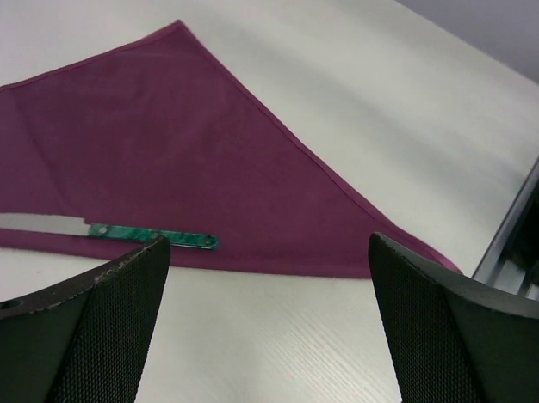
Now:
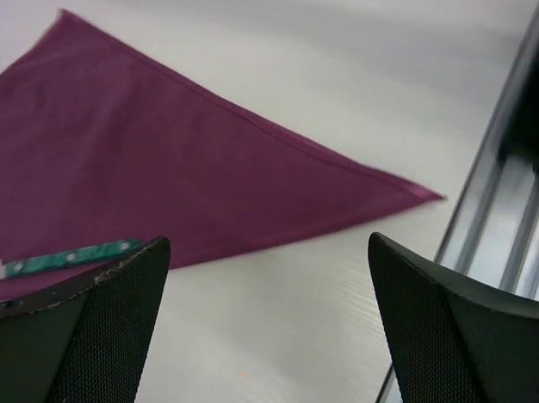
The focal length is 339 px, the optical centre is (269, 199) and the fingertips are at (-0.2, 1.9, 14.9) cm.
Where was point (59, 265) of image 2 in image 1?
[142, 239]
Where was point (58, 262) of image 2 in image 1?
[141, 236]
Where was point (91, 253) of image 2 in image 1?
[174, 237]
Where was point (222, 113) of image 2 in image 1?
[297, 152]
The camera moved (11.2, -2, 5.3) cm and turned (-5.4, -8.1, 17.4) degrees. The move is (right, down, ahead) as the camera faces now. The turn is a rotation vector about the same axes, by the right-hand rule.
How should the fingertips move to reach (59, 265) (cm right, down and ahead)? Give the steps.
Same point in image 1: (142, 239)
Lens distortion: small
Corrected for the turn = (142, 239) rotated by (5.4, 8.1, -17.4) degrees = (207, 234)
Parallax in x = 207 - 59 = 148 px
Pixels from centre = 207 - 269 = -62 px
Depth = (focal length · move right - pixels from centre · move ahead) / parallax = (339 · 11.2 - (-62) · 5.3) / 148 = (3796.8 - (-328.6)) / 148 = 4125.4 / 148 = 27.9 cm
Right of the camera ≈ -17.5 cm
Down from the camera ≈ 5.5 cm
Offset = (right, down, depth) - fingertips = (-17.5, 5.5, 27.9) - (-0.2, 1.9, 14.9) = (-17.3, 3.6, 13.0) cm
Between the fingers? no
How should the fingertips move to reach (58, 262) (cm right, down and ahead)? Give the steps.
Same point in image 1: (141, 236)
Lens distortion: small
Corrected for the turn = (141, 236) rotated by (5.4, 8.1, -17.4) degrees = (205, 231)
Parallax in x = 205 - 58 = 147 px
Pixels from centre = 205 - 269 = -64 px
Depth = (focal length · move right - pixels from centre · move ahead) / parallax = (339 · 11.2 - (-64) · 5.3) / 147 = (3796.8 - (-339.2)) / 147 = 4136 / 147 = 28.1 cm
Right of the camera ≈ -17.7 cm
Down from the camera ≈ 5.3 cm
Offset = (right, down, depth) - fingertips = (-17.7, 5.3, 28.1) - (-0.2, 1.9, 14.9) = (-17.5, 3.4, 13.2) cm
Between the fingers? no
